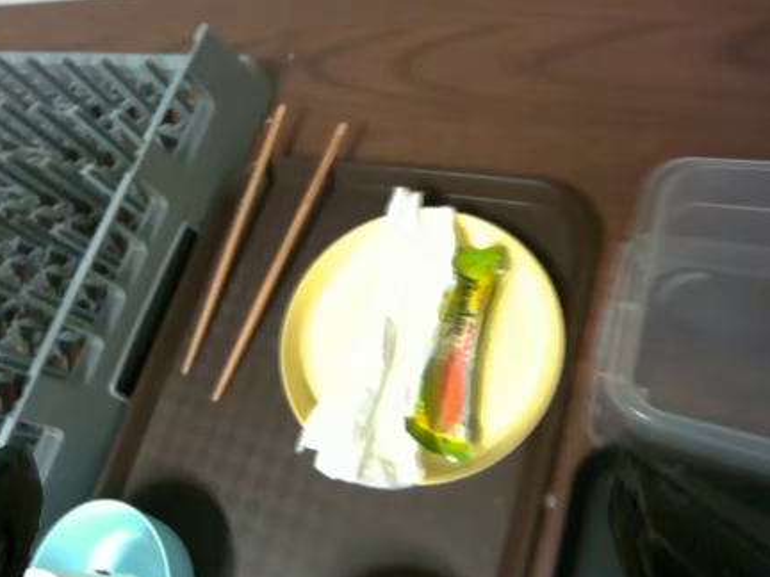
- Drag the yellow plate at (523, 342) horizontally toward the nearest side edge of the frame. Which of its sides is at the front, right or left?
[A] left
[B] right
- [B] right
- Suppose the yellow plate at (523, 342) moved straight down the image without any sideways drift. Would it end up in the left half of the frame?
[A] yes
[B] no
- [B] no
